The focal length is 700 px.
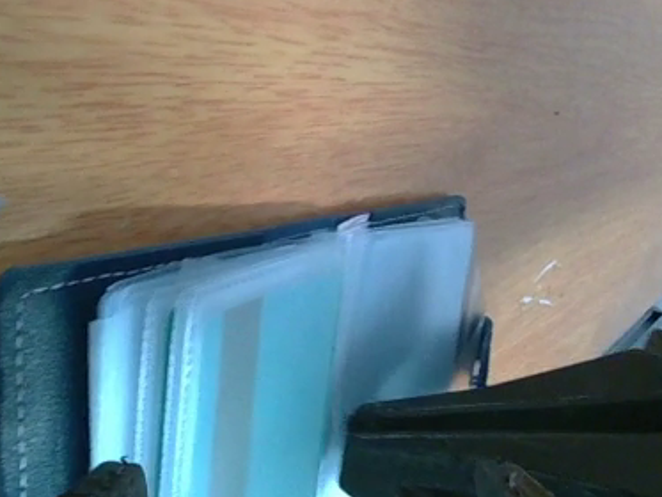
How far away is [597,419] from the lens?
0.169 m

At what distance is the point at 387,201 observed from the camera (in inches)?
7.57

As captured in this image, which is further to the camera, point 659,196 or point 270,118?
point 659,196

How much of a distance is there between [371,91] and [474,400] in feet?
0.265

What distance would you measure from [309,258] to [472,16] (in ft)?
0.343

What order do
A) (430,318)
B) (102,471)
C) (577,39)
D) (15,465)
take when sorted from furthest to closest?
(577,39) > (430,318) > (15,465) > (102,471)

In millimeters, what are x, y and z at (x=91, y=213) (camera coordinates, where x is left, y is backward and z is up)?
(40, -115, 6)

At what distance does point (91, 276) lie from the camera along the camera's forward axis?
113mm

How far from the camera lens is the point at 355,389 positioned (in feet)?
0.583

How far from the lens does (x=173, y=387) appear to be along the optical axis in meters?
0.117

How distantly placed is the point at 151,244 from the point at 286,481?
0.215 feet

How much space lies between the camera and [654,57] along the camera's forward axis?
394mm

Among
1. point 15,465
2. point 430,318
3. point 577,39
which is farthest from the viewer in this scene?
point 577,39

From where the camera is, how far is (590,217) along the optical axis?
0.363 m

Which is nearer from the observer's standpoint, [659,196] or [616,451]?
[616,451]

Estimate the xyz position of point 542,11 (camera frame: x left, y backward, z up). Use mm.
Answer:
(-75, -250, 84)

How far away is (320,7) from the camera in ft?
0.495

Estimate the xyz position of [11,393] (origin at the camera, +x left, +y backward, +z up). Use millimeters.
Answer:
(50, -105, -22)

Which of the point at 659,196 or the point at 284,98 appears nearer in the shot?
the point at 284,98

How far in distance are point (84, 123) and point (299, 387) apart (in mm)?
73

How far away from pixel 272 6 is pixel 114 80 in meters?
0.041

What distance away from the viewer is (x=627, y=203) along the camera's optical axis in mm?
421

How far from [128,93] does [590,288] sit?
0.338 m
